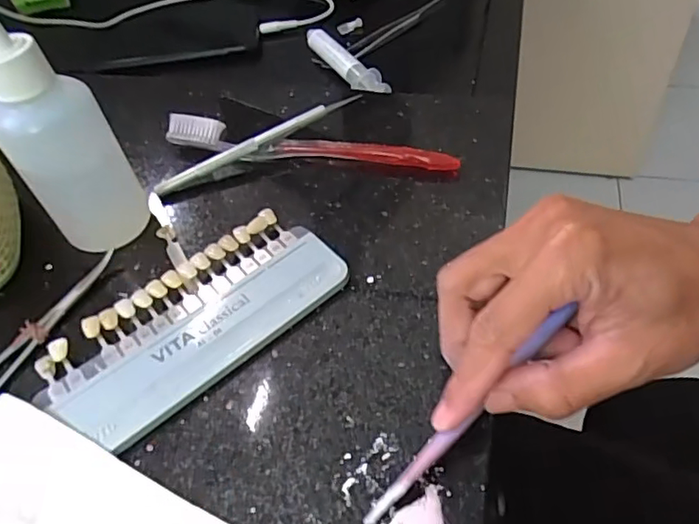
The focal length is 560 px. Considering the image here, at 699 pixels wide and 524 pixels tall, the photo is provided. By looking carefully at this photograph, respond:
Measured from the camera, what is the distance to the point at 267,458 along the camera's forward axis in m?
0.243

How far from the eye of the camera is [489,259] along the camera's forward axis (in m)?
0.227

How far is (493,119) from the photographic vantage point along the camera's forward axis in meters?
0.364

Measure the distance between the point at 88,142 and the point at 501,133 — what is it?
0.237 m

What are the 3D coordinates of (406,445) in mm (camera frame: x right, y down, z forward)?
(24, 75, 238)

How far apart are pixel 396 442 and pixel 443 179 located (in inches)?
6.38

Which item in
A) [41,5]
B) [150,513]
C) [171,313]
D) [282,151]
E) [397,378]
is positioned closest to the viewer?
[150,513]

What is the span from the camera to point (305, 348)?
0.273 m

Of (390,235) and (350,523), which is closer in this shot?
(350,523)

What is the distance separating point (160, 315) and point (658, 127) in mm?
1402

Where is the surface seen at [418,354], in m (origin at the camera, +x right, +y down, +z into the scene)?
(0.032, 0.043, 0.263)

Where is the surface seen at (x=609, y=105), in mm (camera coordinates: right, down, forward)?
(609, -367, 1251)

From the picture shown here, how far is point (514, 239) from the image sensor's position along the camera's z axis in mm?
224

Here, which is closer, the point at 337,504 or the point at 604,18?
the point at 337,504

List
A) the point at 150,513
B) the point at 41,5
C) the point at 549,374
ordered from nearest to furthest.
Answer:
the point at 549,374 < the point at 150,513 < the point at 41,5

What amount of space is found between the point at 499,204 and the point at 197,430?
193 mm

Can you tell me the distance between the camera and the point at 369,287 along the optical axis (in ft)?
0.952

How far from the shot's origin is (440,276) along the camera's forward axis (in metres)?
0.237

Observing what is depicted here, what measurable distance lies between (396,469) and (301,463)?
39 mm

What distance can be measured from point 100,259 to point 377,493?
200mm

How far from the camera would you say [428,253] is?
30.0cm

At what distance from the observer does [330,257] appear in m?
0.297

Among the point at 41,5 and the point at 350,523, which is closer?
the point at 350,523
